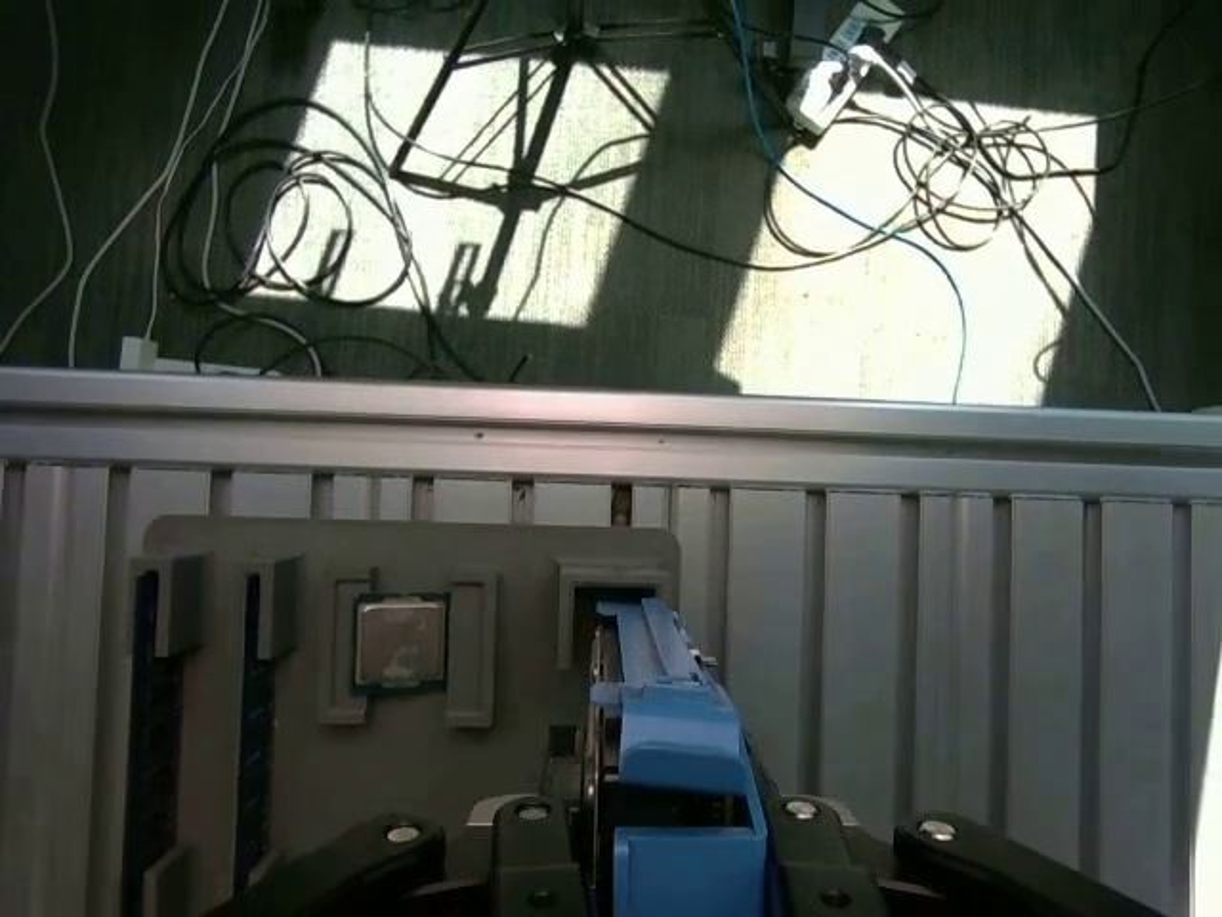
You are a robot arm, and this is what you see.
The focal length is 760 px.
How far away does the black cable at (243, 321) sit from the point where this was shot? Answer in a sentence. I'd say 113.4 centimeters.
